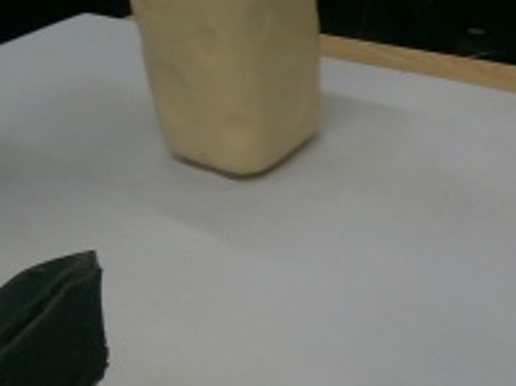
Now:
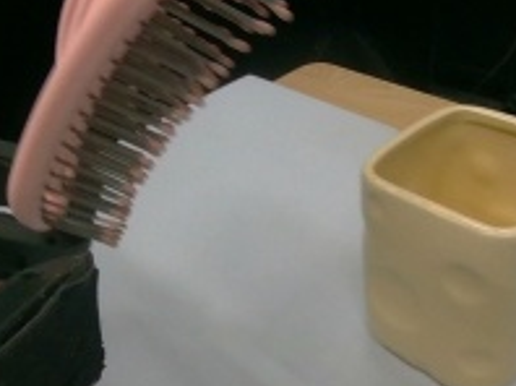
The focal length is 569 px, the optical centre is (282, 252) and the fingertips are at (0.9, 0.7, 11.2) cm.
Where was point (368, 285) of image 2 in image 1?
[156, 102]
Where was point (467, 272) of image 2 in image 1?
[207, 32]
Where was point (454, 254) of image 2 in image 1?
[196, 17]
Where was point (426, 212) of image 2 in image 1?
out of view
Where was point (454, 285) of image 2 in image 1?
[201, 50]
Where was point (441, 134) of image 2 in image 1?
out of view
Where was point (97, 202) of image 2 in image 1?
out of view
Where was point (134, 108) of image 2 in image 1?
out of view
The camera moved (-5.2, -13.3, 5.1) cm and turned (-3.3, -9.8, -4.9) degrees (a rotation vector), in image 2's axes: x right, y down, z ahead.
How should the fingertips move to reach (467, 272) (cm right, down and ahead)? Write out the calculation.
Match in image 1: (207, 32)
Lens distortion: small
Without the rotation = (207, 32) rotated by (3.3, 9.8, 4.9) degrees = (325, -7)
Parallax in y = -7 − 272 = -279 px
Pixels from centre = -7 − 252 = -259 px
Depth = (focal length × move down − pixels from centre × move ahead) / parallax = (569 × (-13.3) − (-259) × 5.1) / (-279) = (-7567.7 − (-1320.9)) / (-279) = -6246.8 / (-279) = 22.4 cm
Right of the camera = (x − centre x) × depth / focal length = (467 − 282) × 22.4 / 569 = 7.3 cm
Down from the camera = (y − centre y) × depth / focal length = (272 − 252) × 22.4 / 569 = 0.8 cm
Offset = (right, down, depth) − fingertips = (7.3, 0.8, 22.4) − (0.9, 0.7, 11.2) = (6.4, 0.1, 11.2) cm
Would closing now pinch that exact spot? no
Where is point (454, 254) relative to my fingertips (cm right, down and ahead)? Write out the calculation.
Match in image 1: (196, 17)
Lens distortion: small
Without the rotation = (196, 17) rotated by (3.3, 9.8, 4.9) degrees = (315, -23)
Parallax in y = -23 − 254 = -277 px
Pixels from centre = -23 − 252 = -275 px
Depth = (focal length × move down − pixels from centre × move ahead) / parallax = (569 × (-13.3) − (-275) × 5.1) / (-277) = (-7567.7 − (-1402.5)) / (-277) = -6165.2 / (-277) = 22.3 cm
Right of the camera = (x − centre x) × depth / focal length = (454 − 282) × 22.3 / 569 = 6.7 cm
Down from the camera = (y − centre y) × depth / focal length = (254 − 252) × 22.3 / 569 = 0.1 cm
Offset = (right, down, depth) − fingertips = (6.7, 0.1, 22.3) − (0.9, 0.7, 11.2) = (5.8, -0.6, 11.1) cm
Would closing now pinch that exact spot? no
